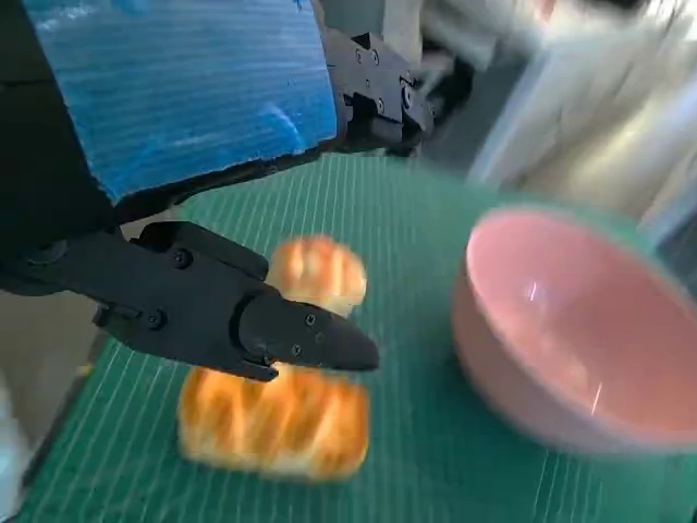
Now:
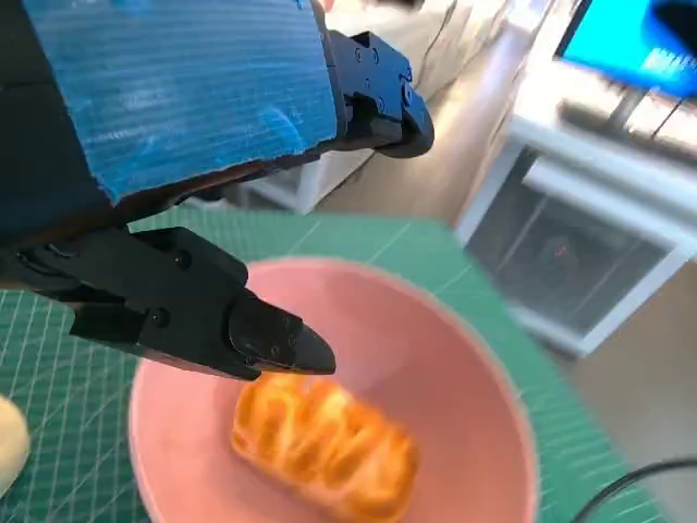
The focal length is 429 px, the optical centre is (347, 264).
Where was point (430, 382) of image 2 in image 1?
[633, 328]
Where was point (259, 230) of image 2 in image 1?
[479, 190]
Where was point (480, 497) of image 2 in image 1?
[678, 407]
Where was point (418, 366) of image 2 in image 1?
[624, 314]
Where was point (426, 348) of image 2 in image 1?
[635, 301]
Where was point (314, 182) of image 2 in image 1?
[485, 168]
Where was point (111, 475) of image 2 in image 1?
[393, 323]
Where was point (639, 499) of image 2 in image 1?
out of view
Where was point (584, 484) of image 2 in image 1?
out of view
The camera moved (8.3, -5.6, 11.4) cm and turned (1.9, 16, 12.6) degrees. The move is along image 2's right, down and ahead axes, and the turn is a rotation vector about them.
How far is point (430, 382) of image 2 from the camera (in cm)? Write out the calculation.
Same point in image 1: (633, 328)
Lens distortion: small
Without the rotation = (633, 328) rotated by (-1.9, -16, -12.6) degrees = (492, 289)
Disparity in y = 289 − 382 = -93 px
Pixels from centre = 289 − 264 = 25 px
Depth = (focal length × move down − pixels from centre × move ahead) / disparity = (429 × (-5.6) − 25 × 11.4) / (-93) = (-2402.4 − 285) / (-93) = -2687.4 / (-93) = 28.9 cm
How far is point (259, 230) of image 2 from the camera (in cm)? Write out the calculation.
Same point in image 1: (479, 190)
Lens distortion: small
Without the rotation = (479, 190) rotated by (-1.9, -16, -12.6) degrees = (339, 194)
Disparity in x = 339 − 259 = 80 px
Pixels from centre = 339 − 347 = -8 px
Depth = (focal length × move right − pixels from centre × move ahead) / disparity = (429 × 8.3 − (-8) × 11.4) / 80 = (3560.7 − (-91.2)) / 80 = 3651.9 / 80 = 45.6 cm
